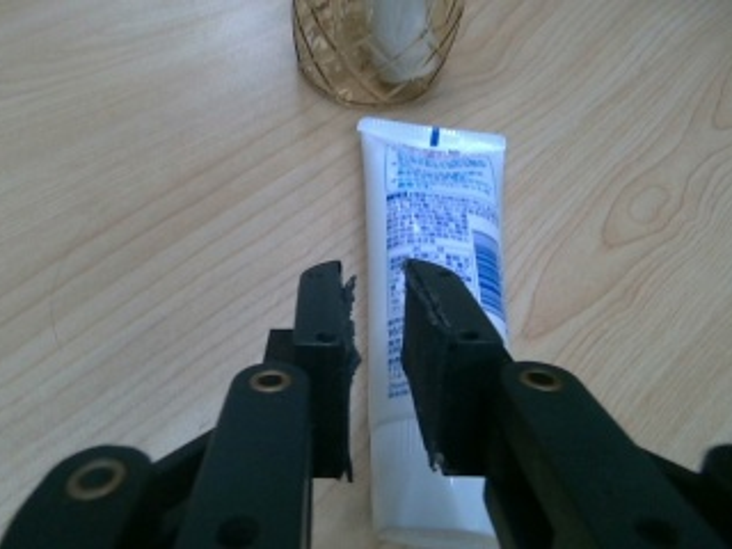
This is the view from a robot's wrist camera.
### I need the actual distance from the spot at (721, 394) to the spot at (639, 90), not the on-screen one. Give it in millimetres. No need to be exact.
around 150 mm

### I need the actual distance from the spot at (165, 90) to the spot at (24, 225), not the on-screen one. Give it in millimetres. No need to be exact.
around 85 mm

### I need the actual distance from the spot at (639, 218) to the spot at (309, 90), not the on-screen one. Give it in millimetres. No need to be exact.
around 151 mm

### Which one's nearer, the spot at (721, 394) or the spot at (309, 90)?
the spot at (721, 394)

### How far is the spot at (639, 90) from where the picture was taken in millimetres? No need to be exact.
around 252 mm

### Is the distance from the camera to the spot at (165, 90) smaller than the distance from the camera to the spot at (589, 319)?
nope

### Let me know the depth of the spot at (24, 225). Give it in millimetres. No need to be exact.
around 176 mm

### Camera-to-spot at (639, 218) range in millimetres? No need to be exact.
around 212 mm

